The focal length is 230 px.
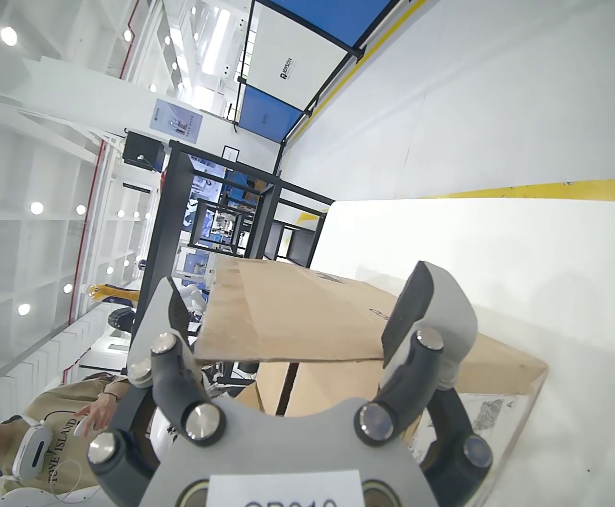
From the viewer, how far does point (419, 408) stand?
0.200 ft

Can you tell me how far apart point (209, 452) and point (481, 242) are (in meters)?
0.319

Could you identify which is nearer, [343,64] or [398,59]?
[398,59]

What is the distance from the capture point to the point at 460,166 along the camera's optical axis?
1.015 m

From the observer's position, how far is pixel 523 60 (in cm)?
80.6

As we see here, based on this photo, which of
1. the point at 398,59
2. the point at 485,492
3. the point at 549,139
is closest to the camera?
the point at 485,492

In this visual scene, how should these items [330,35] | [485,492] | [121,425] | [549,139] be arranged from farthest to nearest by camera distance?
[330,35]
[549,139]
[485,492]
[121,425]

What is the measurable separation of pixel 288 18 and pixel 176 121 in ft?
6.464

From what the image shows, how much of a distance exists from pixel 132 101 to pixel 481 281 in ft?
13.426

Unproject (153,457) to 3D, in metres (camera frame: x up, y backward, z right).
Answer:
(-0.060, -0.065, -0.043)

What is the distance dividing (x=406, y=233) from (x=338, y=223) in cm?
26.4

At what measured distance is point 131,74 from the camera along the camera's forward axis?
11.248 feet

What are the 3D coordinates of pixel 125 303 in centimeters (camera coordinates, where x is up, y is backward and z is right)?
(-16.2, -72.2, -55.6)

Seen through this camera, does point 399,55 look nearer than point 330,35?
Yes

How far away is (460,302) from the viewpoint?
79 millimetres

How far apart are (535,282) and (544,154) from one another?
865mm

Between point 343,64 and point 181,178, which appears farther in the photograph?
point 343,64

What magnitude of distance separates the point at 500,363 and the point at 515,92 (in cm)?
120.3

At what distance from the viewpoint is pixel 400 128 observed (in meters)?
1.464

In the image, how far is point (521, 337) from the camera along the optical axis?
8.20 inches

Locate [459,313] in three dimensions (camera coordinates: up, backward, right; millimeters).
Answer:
(-21, -78, 54)

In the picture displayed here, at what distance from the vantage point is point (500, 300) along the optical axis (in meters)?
0.233

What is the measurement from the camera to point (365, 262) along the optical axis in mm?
469
